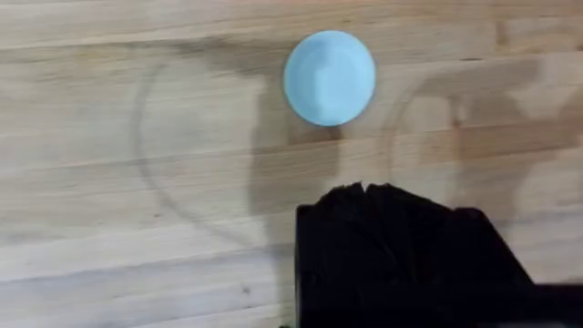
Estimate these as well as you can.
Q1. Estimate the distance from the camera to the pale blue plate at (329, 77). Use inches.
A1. 16.4 in

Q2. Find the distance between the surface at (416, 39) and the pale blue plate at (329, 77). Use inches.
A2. 4.9 in

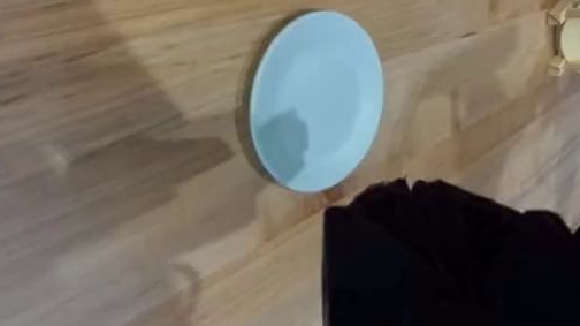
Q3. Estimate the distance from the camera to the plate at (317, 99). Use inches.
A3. 10.6 in

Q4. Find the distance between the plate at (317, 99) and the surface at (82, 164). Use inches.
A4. 5.5 in

